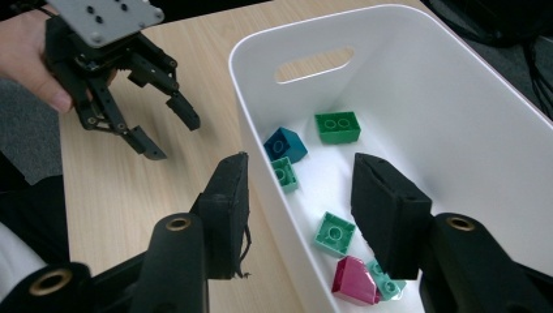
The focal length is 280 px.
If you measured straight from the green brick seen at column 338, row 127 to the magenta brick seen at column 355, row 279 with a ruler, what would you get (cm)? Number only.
16.3

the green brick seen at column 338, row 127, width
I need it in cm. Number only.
4.6

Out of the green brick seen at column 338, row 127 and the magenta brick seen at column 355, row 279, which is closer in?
magenta brick

